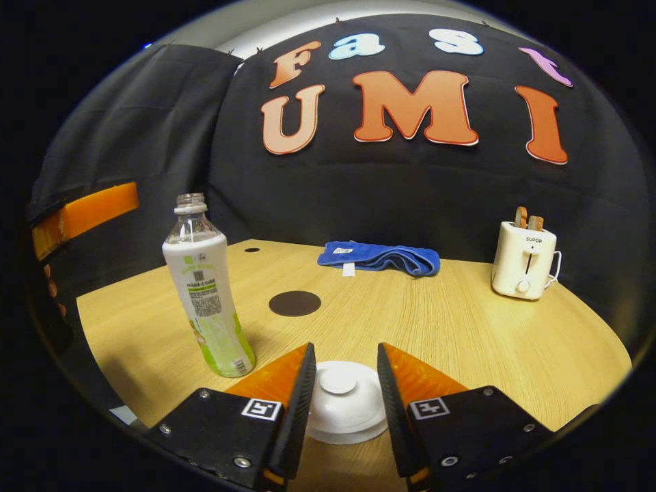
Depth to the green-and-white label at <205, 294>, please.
Approx. 6.4 inches
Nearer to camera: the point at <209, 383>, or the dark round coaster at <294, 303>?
The point at <209, 383>
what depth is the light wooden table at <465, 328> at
Approx. 10.4 inches
